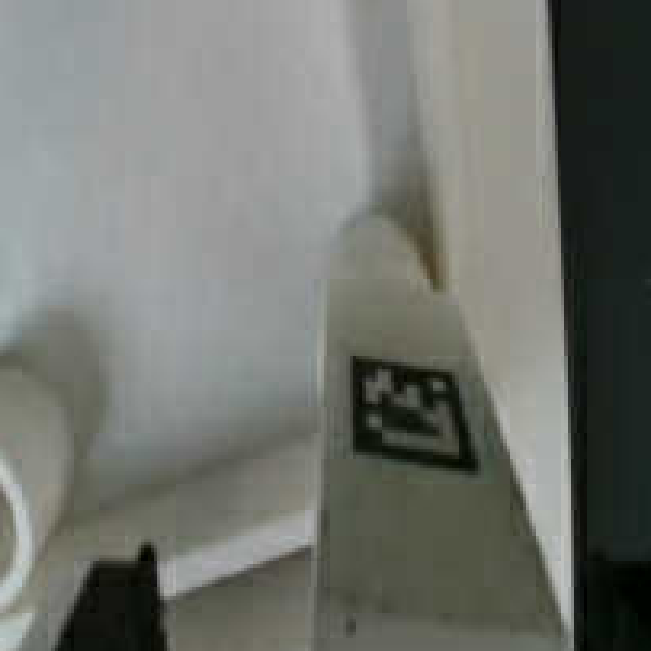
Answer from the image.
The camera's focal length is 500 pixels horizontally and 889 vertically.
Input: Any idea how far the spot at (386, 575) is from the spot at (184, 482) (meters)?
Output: 0.112 meters
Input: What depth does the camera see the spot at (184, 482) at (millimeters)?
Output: Somewhere near 165 millimeters.
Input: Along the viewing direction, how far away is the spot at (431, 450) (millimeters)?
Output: That's 84 millimeters.
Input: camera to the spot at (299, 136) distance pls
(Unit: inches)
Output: 5.6 inches from the camera.
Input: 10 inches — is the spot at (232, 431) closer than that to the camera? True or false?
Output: true
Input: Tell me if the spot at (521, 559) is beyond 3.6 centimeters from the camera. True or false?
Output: true
